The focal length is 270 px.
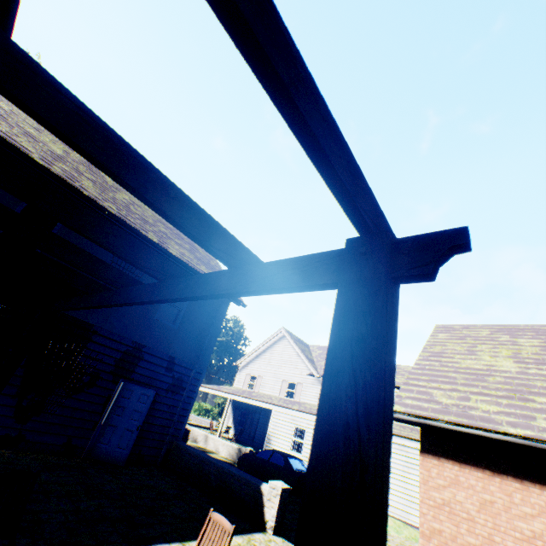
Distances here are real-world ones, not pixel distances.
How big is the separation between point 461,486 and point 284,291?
6713mm

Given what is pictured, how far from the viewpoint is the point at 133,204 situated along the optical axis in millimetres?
12492

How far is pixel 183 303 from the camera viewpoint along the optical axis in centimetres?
1545

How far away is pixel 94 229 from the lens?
1.73 metres

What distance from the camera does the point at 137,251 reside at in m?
1.93

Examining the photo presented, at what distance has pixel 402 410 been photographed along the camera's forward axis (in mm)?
6266

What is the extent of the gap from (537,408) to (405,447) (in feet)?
35.3

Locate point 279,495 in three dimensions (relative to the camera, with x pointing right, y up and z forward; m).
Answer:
(0.16, -5.73, 7.04)

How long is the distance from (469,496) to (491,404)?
1.89 m

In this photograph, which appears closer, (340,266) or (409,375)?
(340,266)

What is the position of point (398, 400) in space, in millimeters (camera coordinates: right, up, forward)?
(3084, -3126, 6691)

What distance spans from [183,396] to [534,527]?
9963mm

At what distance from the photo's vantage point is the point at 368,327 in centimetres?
82

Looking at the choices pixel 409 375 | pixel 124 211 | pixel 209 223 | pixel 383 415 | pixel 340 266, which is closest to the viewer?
pixel 383 415

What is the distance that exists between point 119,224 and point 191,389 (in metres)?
6.89

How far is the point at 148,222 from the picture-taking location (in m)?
11.8

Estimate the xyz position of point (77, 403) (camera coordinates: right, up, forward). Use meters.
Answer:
(-5.84, -3.88, 8.14)

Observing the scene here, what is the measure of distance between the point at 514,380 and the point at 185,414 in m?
10.6

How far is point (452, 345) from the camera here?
9320mm

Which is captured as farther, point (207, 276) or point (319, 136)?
point (207, 276)

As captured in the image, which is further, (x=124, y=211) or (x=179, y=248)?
(x=179, y=248)

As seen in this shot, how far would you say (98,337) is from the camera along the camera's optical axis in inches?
344

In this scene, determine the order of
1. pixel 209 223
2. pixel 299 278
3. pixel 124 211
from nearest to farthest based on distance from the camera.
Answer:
pixel 299 278
pixel 209 223
pixel 124 211
